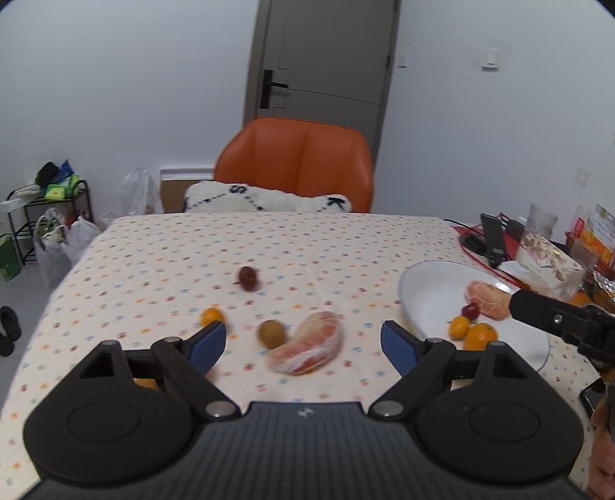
farther from viewpoint the spot at pixel column 550, row 222 vs the spot at pixel column 519, row 163 - the spot at pixel column 519, row 163
measured depth of the spot at pixel column 449, row 93 - 1.063 m
depth to the spot at pixel column 369, row 313 - 0.308 m
farther of the spot at pixel column 237, row 265 and the spot at pixel column 122, row 206 - the spot at pixel column 122, row 206
estimated depth of the spot at pixel column 386, row 178 - 1.681 m
